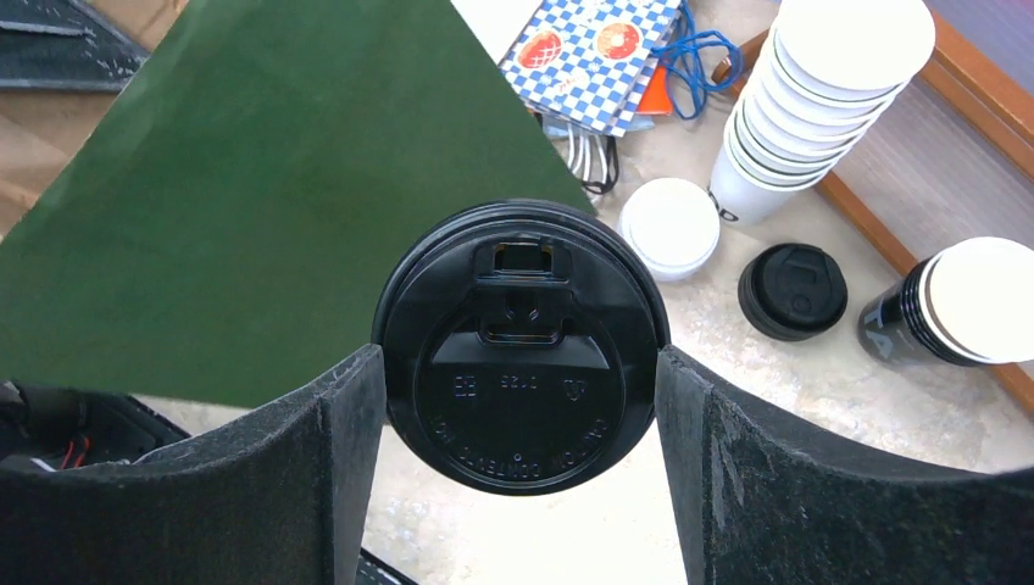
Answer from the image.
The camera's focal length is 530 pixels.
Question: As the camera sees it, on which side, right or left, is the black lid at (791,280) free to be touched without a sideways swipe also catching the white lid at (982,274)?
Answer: left

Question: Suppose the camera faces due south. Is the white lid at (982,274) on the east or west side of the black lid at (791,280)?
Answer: west

